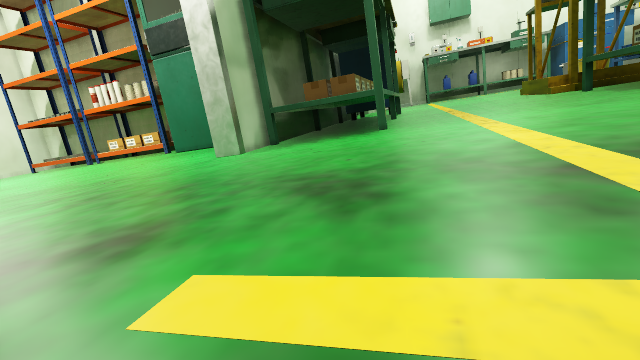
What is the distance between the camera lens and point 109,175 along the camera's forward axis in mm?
1488

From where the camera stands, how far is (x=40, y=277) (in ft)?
1.09

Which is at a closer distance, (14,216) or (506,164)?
(506,164)

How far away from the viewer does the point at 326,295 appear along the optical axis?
0.694 ft

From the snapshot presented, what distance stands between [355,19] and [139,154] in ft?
8.90

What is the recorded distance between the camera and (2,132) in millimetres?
3444

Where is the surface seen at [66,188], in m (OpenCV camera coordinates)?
(-1.000, 0.034, 1.212)

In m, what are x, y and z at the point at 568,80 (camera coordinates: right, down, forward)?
(1.767, -0.707, 2.184)

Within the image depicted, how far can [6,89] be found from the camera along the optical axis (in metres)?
3.51

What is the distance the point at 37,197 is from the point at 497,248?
1397mm

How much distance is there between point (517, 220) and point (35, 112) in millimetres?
5124

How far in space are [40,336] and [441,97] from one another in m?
6.88

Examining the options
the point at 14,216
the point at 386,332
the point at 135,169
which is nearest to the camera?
the point at 386,332

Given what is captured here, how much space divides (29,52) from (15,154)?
3.910 feet

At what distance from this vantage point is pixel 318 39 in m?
2.67

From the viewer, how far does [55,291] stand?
0.29 m

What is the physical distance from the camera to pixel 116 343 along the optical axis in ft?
0.65

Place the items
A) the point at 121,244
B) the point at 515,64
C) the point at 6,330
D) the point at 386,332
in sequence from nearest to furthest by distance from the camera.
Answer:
1. the point at 386,332
2. the point at 6,330
3. the point at 121,244
4. the point at 515,64

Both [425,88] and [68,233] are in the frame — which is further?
[425,88]

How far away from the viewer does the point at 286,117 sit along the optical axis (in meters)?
2.00

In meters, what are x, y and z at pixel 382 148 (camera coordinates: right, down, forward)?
(0.179, -0.090, 0.878)

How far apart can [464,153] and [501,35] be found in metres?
6.55

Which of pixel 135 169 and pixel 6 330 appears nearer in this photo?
pixel 6 330
